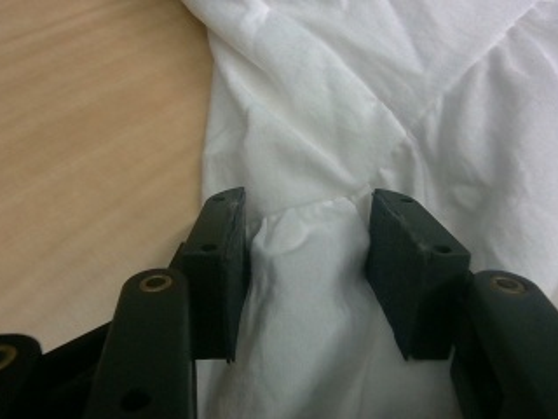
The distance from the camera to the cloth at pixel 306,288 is 93 mm.
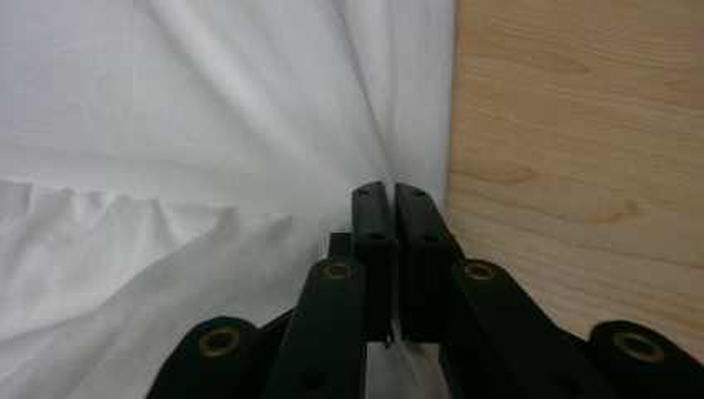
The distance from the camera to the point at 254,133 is 135 mm.
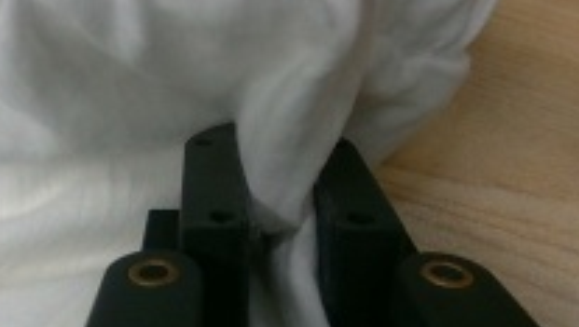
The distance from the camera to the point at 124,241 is 93 mm.
